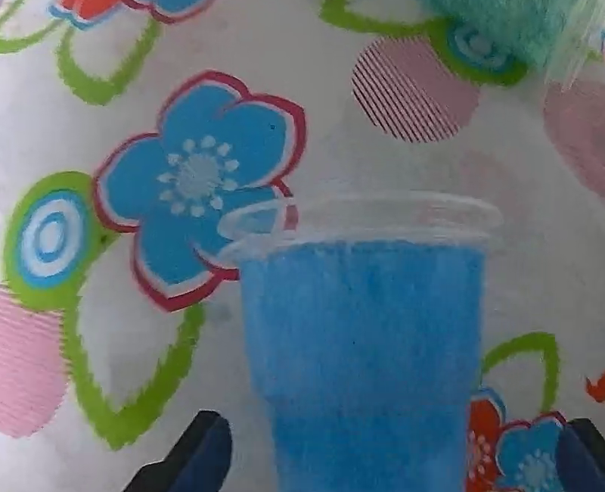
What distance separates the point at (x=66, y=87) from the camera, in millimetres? 192 millimetres
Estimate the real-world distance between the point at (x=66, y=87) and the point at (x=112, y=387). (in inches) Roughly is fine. 5 inches
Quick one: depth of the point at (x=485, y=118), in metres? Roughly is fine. 0.18 metres
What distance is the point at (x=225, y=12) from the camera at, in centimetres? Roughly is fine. 20 centimetres
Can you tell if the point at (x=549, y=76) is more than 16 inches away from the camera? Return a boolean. false
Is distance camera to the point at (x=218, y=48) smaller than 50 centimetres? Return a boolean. true
